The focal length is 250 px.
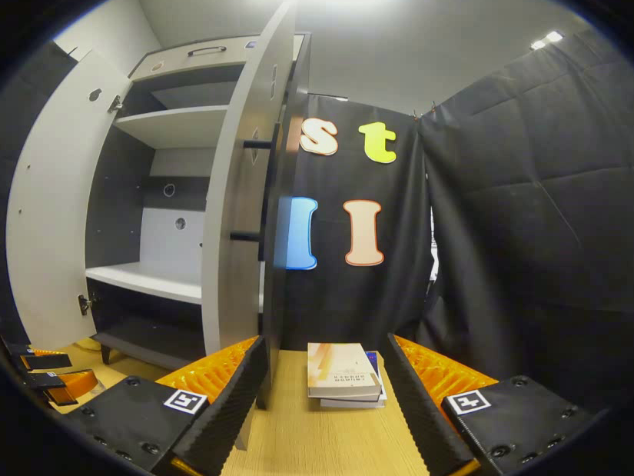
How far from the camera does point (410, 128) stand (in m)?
1.165

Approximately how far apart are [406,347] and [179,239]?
84.0 centimetres

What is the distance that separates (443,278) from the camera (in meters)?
0.970

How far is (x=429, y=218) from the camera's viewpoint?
107.7 centimetres

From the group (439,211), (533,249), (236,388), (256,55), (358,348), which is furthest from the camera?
(439,211)

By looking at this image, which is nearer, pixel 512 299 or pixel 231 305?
pixel 231 305

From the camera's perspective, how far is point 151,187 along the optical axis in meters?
0.745

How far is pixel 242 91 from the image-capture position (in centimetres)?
19.7

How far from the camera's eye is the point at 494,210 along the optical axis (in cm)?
68.1

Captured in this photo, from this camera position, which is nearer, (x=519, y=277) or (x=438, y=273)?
(x=519, y=277)

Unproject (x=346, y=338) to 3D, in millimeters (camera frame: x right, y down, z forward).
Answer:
(132, 516, 1015)

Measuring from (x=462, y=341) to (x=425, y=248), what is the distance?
507 millimetres

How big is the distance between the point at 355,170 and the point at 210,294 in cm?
98.8

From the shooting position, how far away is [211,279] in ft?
0.666

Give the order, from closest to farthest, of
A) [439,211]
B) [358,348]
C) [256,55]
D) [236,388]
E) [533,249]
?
[236,388] < [256,55] < [533,249] < [358,348] < [439,211]

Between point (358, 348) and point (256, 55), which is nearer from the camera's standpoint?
point (256, 55)

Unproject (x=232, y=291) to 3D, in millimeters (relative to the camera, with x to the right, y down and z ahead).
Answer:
(-93, 66, 254)

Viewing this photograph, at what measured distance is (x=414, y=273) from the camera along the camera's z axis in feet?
3.454

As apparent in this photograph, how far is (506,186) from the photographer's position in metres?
0.622

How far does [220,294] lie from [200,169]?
28.40 inches

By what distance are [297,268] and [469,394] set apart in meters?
0.875

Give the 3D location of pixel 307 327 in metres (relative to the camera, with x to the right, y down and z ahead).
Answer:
(-0.045, 0.432, 0.984)

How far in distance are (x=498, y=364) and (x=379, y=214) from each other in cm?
85.3
